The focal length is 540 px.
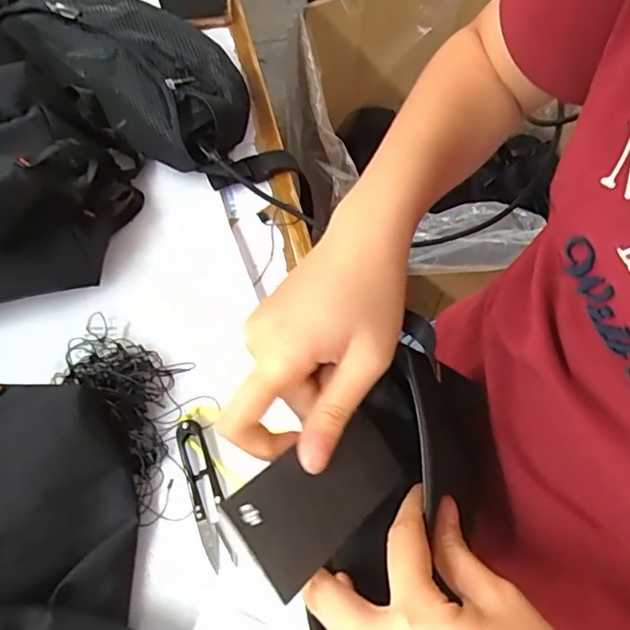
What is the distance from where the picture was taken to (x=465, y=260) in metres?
0.654

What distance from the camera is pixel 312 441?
0.800ft

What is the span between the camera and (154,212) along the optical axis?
49.5cm

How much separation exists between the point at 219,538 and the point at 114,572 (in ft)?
0.215

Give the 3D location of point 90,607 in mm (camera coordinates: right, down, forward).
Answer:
(-131, 172, 324)

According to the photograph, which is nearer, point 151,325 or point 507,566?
point 507,566

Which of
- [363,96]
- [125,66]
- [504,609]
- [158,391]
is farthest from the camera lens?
[363,96]

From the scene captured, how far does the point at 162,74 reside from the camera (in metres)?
0.479

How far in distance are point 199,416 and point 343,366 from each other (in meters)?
0.193

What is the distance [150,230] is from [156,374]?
141 mm

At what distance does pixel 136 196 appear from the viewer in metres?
0.490

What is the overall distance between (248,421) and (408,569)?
0.090 meters

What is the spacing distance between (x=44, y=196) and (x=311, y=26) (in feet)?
2.188

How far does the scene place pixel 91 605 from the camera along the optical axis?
32.7 cm

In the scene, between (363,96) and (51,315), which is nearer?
(51,315)

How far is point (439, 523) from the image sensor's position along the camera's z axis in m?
0.249

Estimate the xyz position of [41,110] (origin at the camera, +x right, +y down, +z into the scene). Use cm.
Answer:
(-21.5, -16.2, 44.9)

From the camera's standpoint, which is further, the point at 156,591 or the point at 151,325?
the point at 151,325

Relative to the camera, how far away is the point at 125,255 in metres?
0.473

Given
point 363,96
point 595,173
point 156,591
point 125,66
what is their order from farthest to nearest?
point 363,96 → point 125,66 → point 156,591 → point 595,173

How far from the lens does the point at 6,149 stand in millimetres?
413

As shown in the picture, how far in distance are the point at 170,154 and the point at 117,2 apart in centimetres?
20.1

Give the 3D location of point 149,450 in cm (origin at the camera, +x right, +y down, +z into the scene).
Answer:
(-11.7, 9.7, 39.2)
